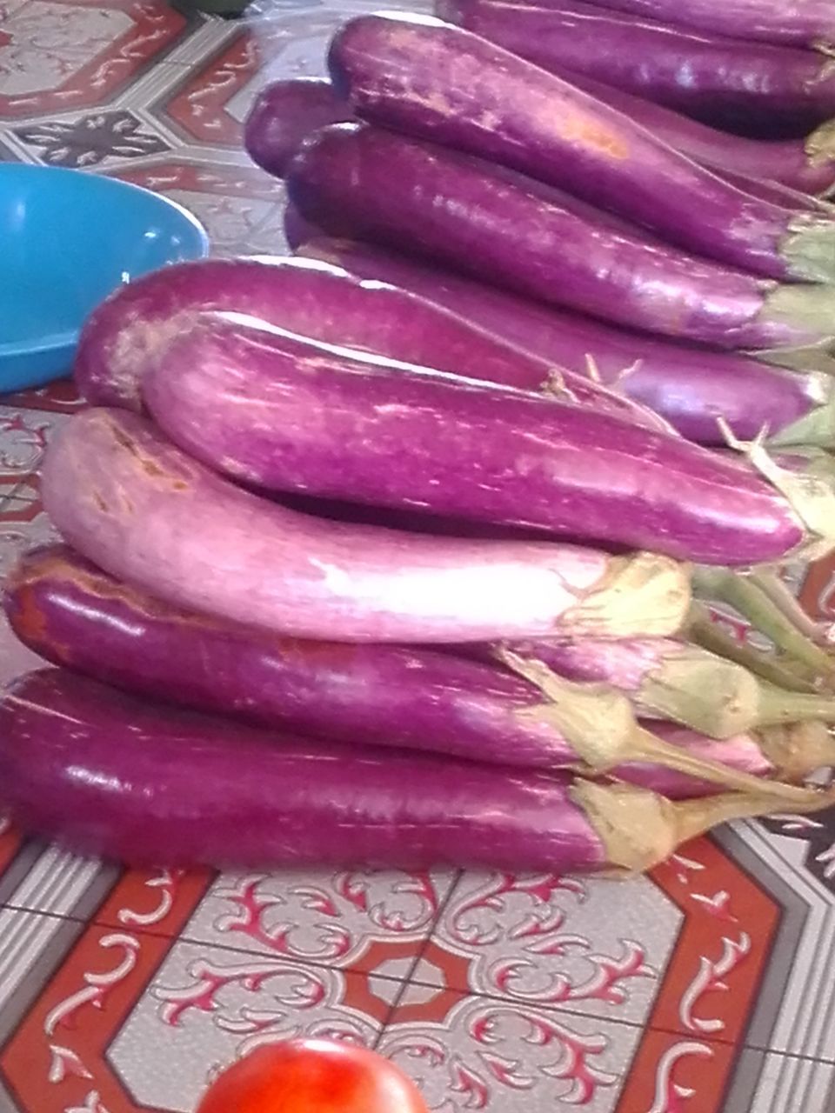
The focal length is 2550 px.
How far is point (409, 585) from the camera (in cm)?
75.7
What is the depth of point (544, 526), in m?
0.76
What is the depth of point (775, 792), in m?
0.81
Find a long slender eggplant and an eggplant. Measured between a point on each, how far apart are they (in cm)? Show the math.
Long slender eggplant: pixel (343, 686), depth ≈ 77.9 cm
Eggplant: pixel (327, 556), depth ≈ 75.7 cm
Offset across the image ≈ 4.0 cm
Depth offset = 77.9 - 75.7 = 2.2 cm
Straight-line distance = √(offset across the image² + depth offset²) = √(4.0² + 2.2²) = 4.6 cm
